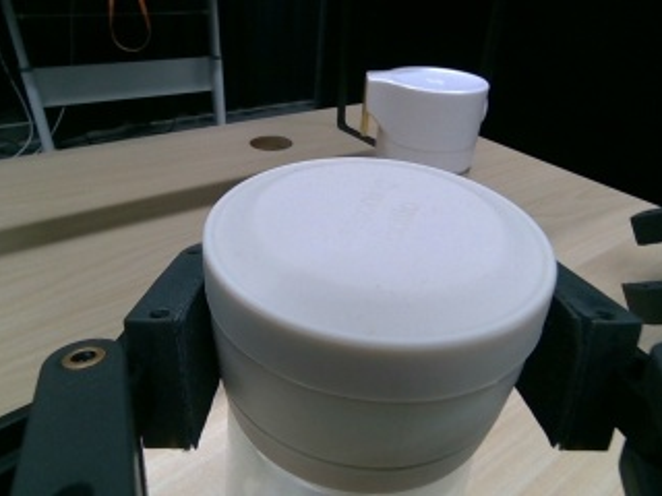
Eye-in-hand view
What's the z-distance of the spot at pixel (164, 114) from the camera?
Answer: Around 214.1 centimetres
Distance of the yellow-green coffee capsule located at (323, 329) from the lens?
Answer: No yellow-green coffee capsule in view, so I can't say.
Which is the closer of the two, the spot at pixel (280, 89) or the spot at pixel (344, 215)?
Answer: The spot at pixel (344, 215)
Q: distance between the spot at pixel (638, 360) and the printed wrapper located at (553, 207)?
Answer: This image doesn't seem to have a printed wrapper in it.
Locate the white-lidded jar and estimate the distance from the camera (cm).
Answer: (377, 300), 6.3 centimetres
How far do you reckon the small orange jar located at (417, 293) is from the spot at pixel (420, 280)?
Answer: This photo doesn't show any small orange jar.
